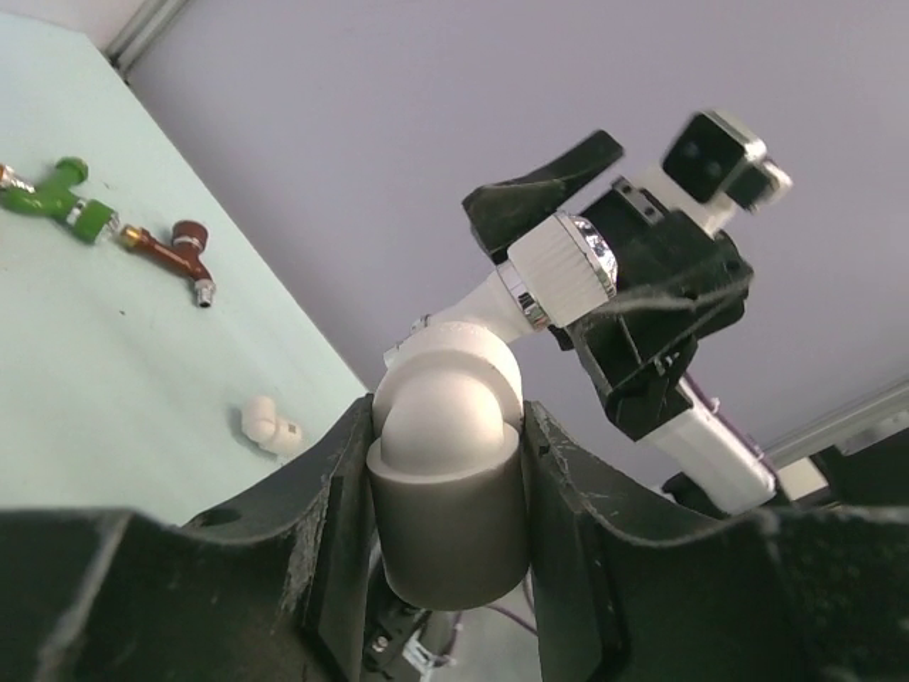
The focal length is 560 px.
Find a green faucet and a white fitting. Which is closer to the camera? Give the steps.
Green faucet: at (87, 216), depth: about 52.1 cm
White fitting: at (443, 461), depth: about 11.5 cm
Depths: 11.5 < 52.1
Answer: white fitting
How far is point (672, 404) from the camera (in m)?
0.440
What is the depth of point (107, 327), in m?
0.506
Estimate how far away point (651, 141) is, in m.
0.719
